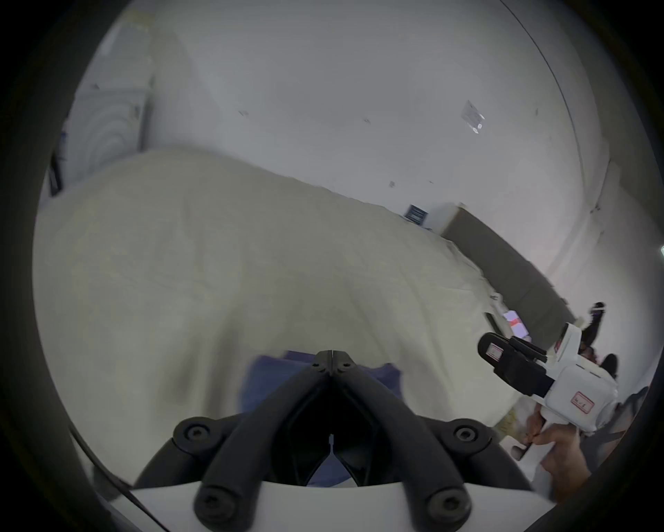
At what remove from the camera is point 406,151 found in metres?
1.029

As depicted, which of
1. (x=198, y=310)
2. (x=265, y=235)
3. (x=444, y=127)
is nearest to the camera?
(x=198, y=310)

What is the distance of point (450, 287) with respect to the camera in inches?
26.51

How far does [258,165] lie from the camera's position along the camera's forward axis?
942 millimetres

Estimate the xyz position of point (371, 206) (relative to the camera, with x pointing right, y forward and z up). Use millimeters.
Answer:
(228, 1115, 357)

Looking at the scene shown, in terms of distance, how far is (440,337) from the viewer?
1.402 ft

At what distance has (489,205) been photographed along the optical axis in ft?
4.539

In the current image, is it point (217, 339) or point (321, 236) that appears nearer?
point (217, 339)

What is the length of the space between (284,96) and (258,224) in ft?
2.691

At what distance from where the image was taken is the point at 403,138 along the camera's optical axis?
97.3 centimetres

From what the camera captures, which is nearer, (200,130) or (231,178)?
(231,178)

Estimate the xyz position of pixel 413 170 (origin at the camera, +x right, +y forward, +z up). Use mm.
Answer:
(527, 1117, 630)

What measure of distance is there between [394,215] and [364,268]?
2.679 ft

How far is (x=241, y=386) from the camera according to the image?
191 mm

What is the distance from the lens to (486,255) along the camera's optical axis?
3.232ft

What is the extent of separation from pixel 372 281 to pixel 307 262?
17.1 centimetres

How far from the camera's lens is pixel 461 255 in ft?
3.521

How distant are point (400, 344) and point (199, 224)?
19.34 inches

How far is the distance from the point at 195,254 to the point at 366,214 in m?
0.780

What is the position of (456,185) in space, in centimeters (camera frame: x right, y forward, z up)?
(94.2, 122.0, 61.9)

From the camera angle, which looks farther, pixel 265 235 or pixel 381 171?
pixel 381 171

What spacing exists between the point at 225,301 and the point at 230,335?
0.058 meters

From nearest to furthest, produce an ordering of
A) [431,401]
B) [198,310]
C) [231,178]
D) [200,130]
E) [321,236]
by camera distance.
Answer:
[198,310] → [431,401] → [321,236] → [231,178] → [200,130]
